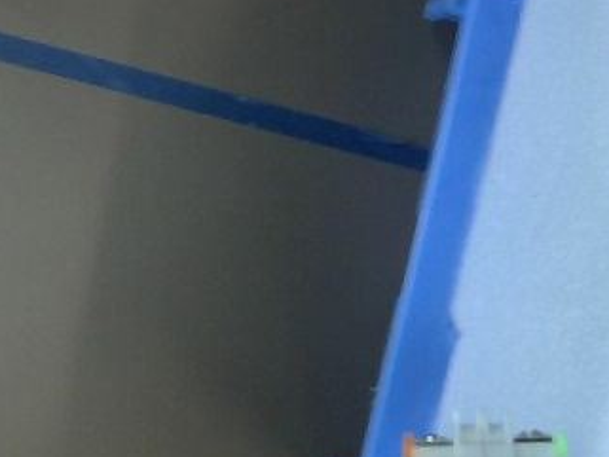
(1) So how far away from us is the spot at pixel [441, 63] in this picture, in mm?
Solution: About 321mm.
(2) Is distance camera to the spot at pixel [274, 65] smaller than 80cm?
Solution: Yes.
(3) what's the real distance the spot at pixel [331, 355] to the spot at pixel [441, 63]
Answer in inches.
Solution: About 4.7in.
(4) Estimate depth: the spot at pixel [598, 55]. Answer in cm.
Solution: About 31.2cm.
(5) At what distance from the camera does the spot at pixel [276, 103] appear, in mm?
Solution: About 327mm.
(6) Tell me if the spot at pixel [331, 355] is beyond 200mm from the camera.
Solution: Yes.
